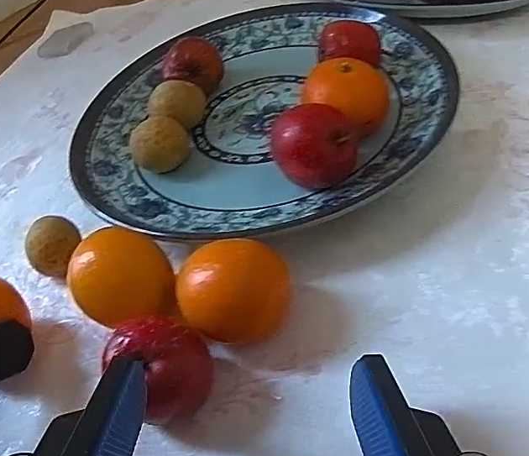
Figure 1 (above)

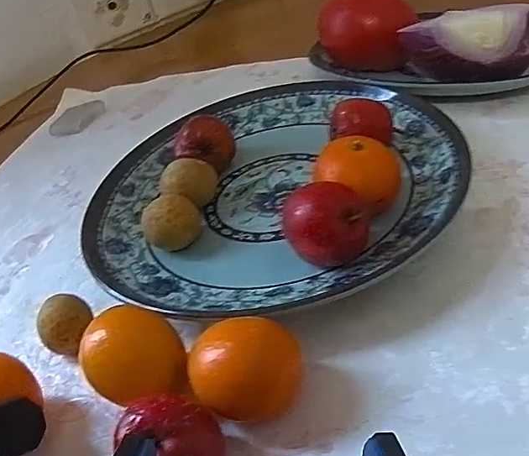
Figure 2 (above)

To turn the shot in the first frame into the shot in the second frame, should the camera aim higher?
Yes.

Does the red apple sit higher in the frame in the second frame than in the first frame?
No.

